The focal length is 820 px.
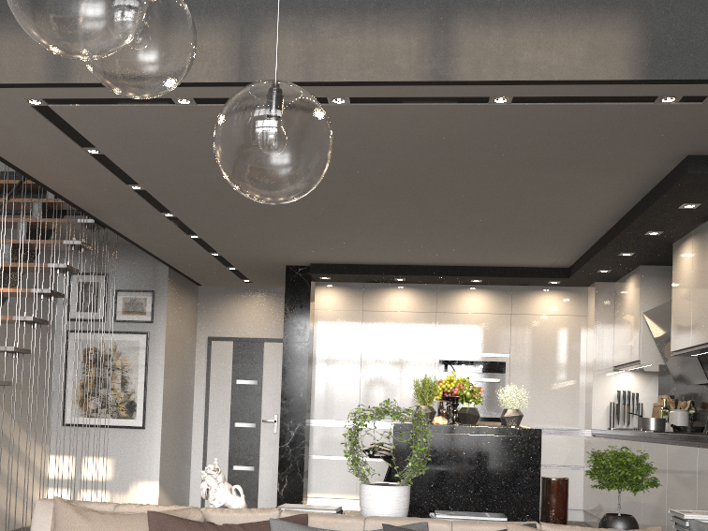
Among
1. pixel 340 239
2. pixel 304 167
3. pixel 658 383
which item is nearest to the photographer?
pixel 304 167

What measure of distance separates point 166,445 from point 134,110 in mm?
4950

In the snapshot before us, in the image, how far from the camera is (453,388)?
215 inches

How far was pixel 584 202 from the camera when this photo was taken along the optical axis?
5.57 meters

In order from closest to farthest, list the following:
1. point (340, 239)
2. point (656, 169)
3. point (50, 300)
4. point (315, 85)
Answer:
point (315, 85) → point (656, 169) → point (50, 300) → point (340, 239)

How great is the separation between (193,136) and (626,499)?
4.31 metres

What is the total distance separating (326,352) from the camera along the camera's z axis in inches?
326

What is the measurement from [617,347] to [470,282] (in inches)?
59.7

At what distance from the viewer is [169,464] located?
8356mm

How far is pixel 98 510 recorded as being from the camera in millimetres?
3040

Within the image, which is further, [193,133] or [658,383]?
[658,383]

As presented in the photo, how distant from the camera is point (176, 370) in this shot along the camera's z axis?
8.67m

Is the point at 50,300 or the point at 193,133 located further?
the point at 50,300

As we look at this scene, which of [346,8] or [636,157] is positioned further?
[636,157]

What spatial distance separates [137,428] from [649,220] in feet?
17.1

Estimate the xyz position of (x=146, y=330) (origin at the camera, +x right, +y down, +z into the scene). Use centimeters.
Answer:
(-212, 66, 831)

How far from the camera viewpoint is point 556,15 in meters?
3.72

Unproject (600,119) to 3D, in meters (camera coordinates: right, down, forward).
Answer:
(1.18, -0.68, 4.10)

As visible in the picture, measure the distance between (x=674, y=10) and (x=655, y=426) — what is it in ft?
12.3

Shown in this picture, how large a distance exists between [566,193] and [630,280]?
232 cm

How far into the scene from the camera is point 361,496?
331cm

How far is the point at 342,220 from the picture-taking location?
624 cm

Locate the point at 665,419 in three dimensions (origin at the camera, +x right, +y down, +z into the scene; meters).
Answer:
(2.47, 1.22, 6.49)
